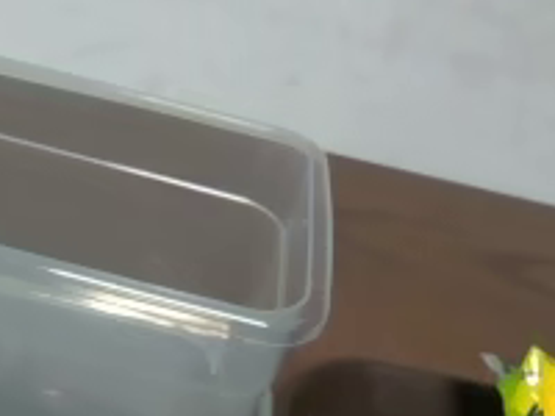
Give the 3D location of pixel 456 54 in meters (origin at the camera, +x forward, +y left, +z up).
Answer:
(0.612, -0.112, 0.099)

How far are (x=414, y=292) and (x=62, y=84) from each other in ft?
0.764

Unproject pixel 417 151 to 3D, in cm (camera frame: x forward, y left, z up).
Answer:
(64.3, -9.3, 3.8)

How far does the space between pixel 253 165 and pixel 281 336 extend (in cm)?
11.4

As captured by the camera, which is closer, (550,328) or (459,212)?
(550,328)

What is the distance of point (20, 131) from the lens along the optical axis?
0.371 metres

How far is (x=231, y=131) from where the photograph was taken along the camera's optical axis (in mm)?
373

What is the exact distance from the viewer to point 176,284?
0.402 m

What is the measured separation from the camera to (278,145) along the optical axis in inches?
14.59

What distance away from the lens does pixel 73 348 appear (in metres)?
0.289

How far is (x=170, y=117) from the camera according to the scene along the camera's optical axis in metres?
0.373

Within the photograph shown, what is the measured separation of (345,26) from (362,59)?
0.026m

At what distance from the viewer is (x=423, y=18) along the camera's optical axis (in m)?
0.602

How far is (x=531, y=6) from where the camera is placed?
0.598m

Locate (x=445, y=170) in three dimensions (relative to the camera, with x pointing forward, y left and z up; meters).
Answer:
(0.649, -0.112, 0.025)

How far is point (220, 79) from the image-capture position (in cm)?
62.1

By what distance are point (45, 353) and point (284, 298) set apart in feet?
0.275

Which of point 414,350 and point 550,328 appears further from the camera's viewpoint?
point 550,328

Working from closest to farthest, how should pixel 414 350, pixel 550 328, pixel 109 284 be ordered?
pixel 109 284
pixel 414 350
pixel 550 328

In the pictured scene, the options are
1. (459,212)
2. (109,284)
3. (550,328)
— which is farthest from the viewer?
(459,212)

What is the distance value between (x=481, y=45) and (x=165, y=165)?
0.301 meters

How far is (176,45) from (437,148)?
0.626 feet
